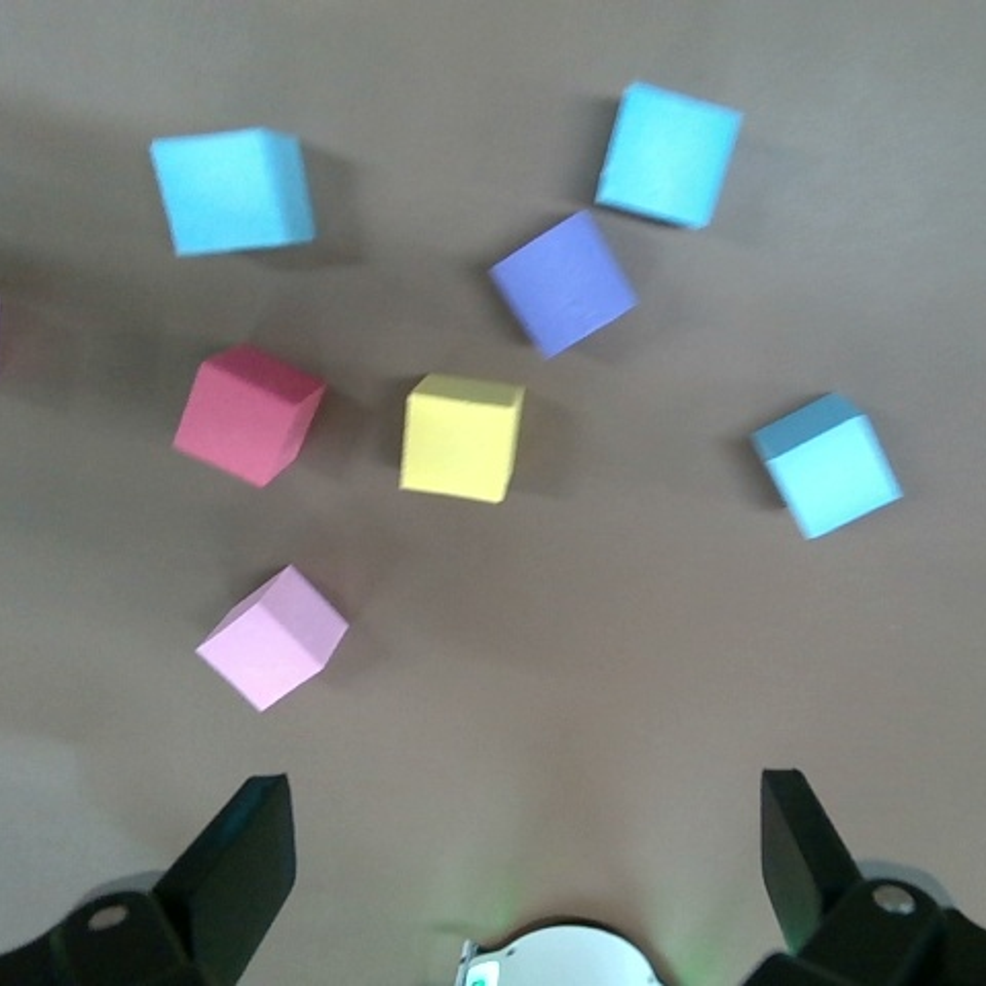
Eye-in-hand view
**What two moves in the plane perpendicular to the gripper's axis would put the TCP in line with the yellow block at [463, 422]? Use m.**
0.056 metres left, then 0.067 metres up

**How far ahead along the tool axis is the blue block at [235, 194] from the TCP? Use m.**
0.294 metres

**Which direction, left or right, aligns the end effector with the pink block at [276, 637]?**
Left

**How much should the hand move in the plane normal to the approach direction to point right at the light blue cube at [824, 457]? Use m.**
0.160 metres right, then 0.047 metres up

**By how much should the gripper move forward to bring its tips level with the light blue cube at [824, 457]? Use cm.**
31.8 centimetres

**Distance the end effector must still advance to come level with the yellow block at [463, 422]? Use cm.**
32.0 centimetres

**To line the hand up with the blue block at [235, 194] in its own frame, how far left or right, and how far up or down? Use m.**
0.175 metres left, then 0.193 metres up

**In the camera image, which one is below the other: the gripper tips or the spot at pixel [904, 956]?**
The spot at pixel [904, 956]

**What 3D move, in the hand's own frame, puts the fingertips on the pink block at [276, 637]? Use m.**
0.186 metres left, then 0.074 metres down, then 0.353 metres forward

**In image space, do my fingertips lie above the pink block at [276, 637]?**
No

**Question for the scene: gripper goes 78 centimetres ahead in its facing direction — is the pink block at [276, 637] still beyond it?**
No

